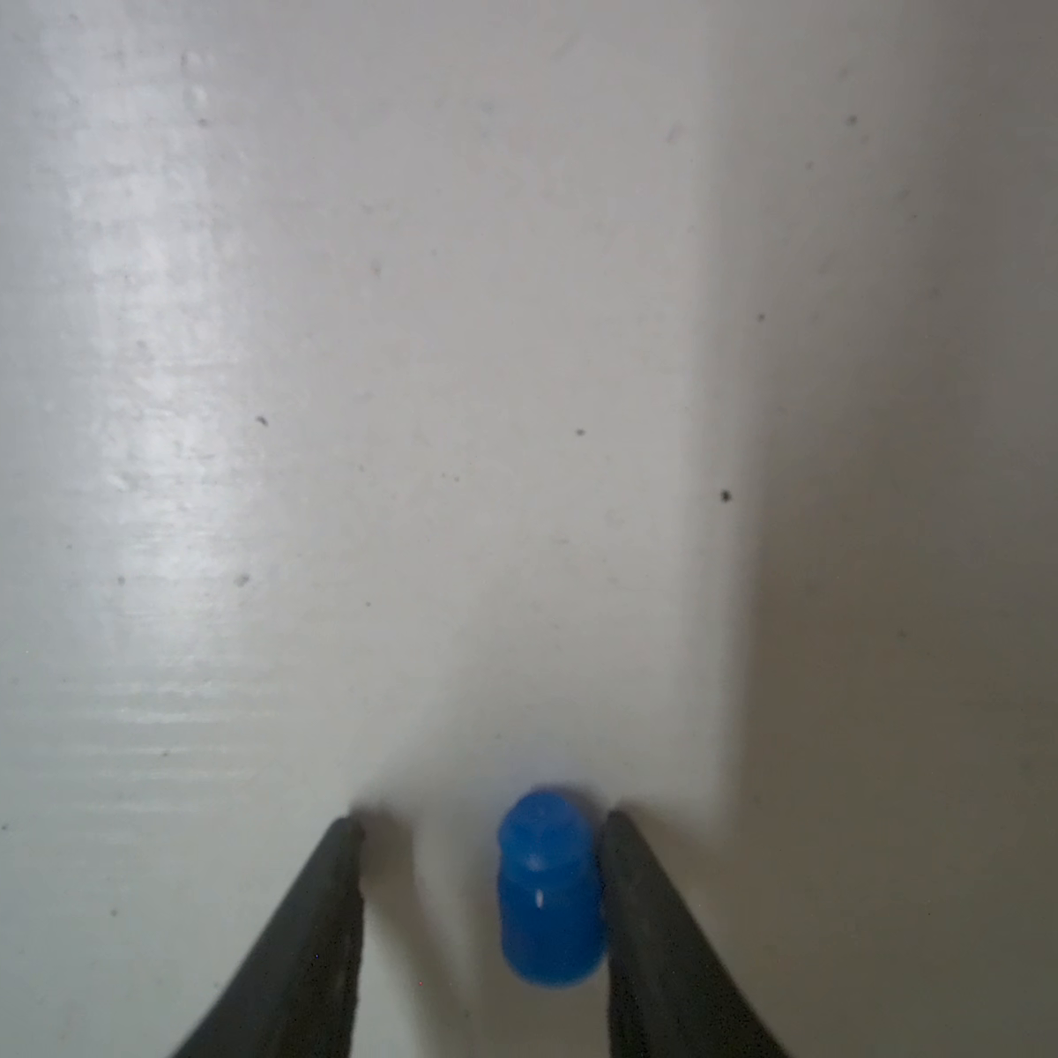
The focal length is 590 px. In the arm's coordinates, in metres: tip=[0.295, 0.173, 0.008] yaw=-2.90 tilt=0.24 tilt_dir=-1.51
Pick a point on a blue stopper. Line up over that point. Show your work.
Blue stopper: pixel (549, 868)
Where the gripper would land: (468, 825)
Gap right in the picture ≈ 0.011 m
Gap up in the picture ≈ 0.004 m
Picture right, in the arm's axes = (cos(yaw), sin(yaw)) = (cos(-2.90), sin(-2.90)) = (-0.971, -0.239)
Picture up, in the arm's axes = (-sin(yaw), cos(yaw)) = (0.239, -0.971)
Move = gap right × picture right + gap up × picture up = 0.011 × (-0.971, -0.239) + 0.004 × (0.239, -0.971) = (-0.010, -0.007) m
New position = tip + move = (0.295, 0.173) + (-0.010, -0.007) = (0.285, 0.166) m
Distance to move = √((-0.010)² + (-0.007)²) = 0.012 m
Already lined up (within 0.02 m)? 0.012 < 0.02, so yes
